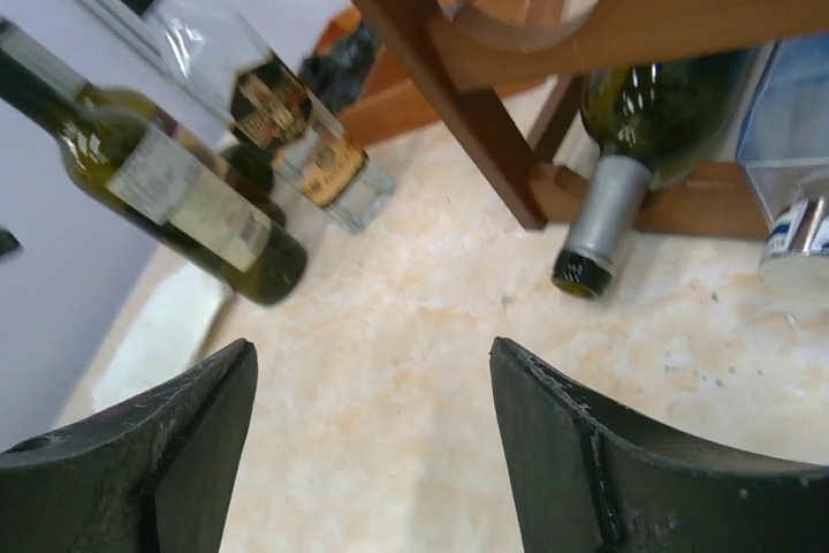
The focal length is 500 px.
To slip past the wine bottle near (215,54) without contact, should the gripper travel along the left or right part of the frame?
Options: left | right

right

Should an alarm that triggers when the wine bottle near (215,54) is left of the gripper in the camera view stay silent?
Options: no | yes

no

